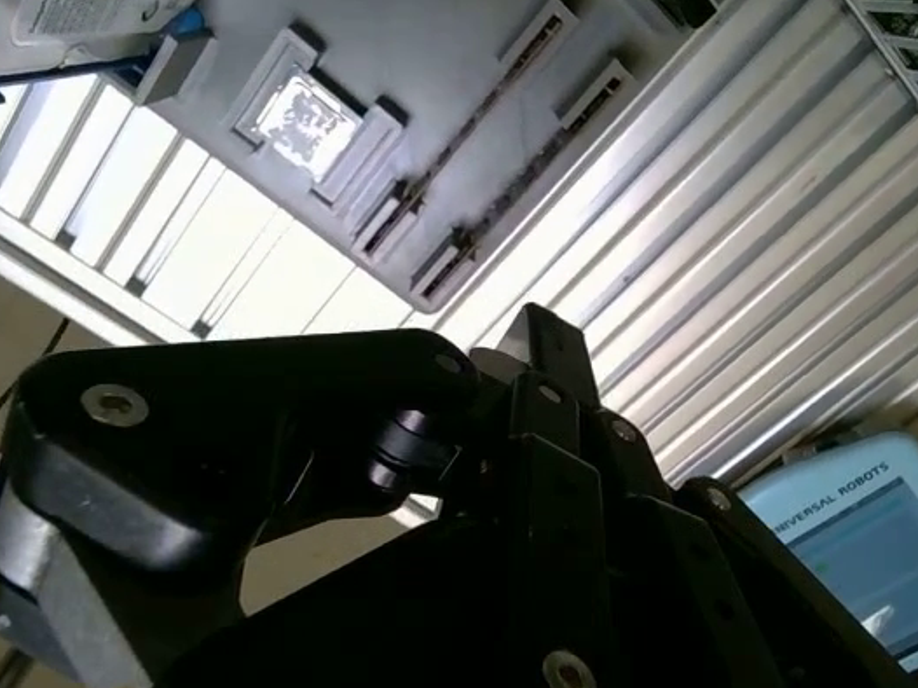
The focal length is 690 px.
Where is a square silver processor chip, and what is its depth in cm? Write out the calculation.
Pixel: (304, 121)
Edge pixels: (281, 156), (331, 93)
Apparent size = √((331 - 281)² + (156 - 93)²) = 80 px
True size ≈ 3.7 cm
Depth = focal length × true size / apparent size = 690 × 3.7 / 80 = 31.9 cm
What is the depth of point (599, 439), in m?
0.12
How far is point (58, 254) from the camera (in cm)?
35.9
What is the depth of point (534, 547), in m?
0.08
